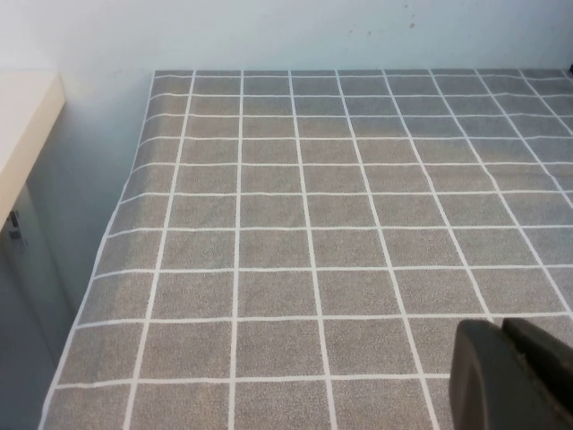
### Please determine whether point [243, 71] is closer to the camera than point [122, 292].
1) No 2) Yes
1

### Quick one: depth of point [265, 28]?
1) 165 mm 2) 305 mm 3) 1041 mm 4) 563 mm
4

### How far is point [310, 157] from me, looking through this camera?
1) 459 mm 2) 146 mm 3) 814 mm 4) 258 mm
1

